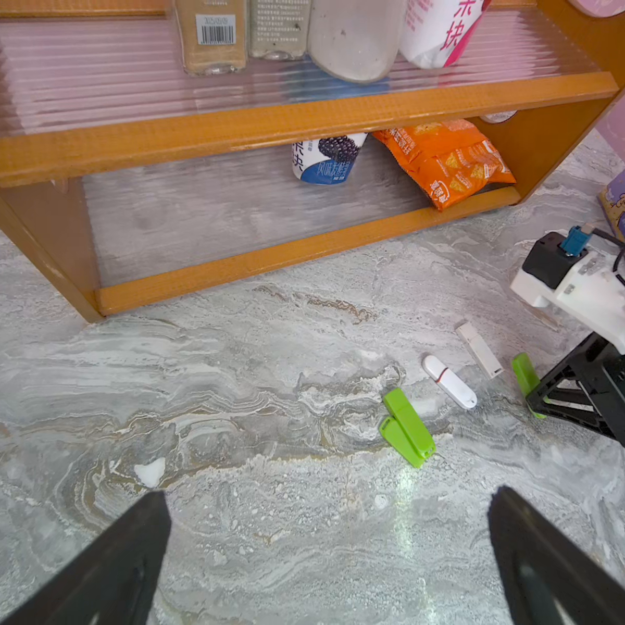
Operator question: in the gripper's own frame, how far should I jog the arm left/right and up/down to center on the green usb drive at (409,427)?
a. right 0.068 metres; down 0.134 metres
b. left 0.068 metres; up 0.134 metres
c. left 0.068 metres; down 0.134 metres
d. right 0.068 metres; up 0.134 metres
a. right 0.068 metres; down 0.134 metres
